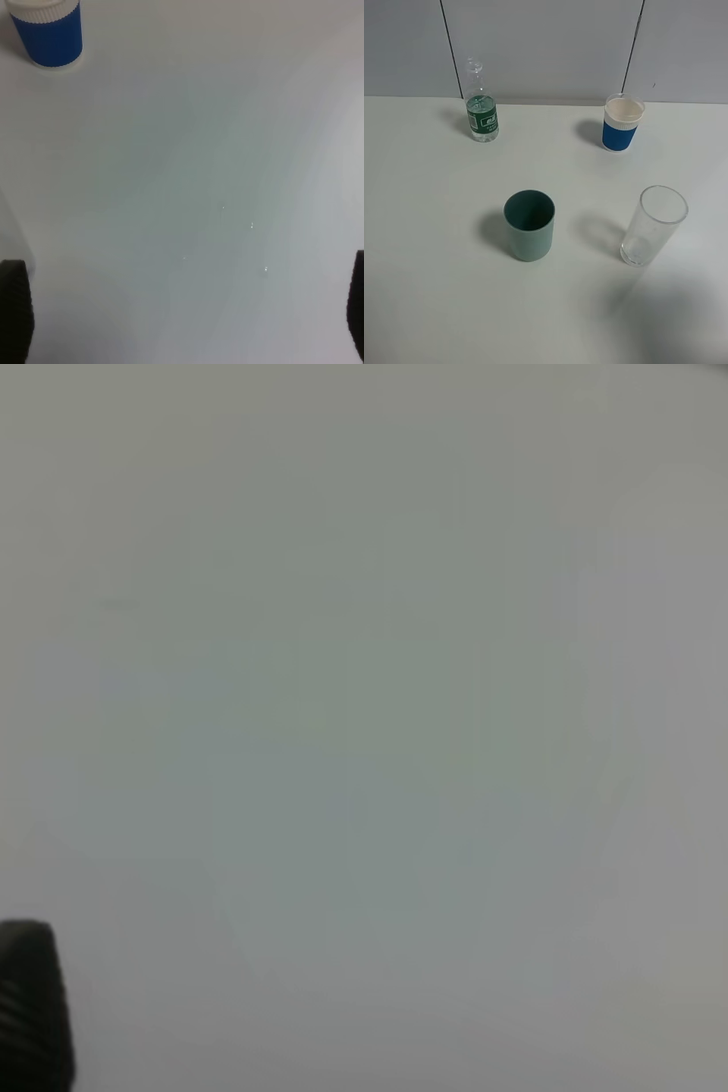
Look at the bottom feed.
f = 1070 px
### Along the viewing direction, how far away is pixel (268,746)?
about 39.0 cm

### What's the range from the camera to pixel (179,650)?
about 42.3 cm

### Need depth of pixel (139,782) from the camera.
about 38.2 cm

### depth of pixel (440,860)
about 35.8 cm

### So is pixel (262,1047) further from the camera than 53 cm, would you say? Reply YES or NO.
NO

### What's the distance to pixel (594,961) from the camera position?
about 33.4 cm

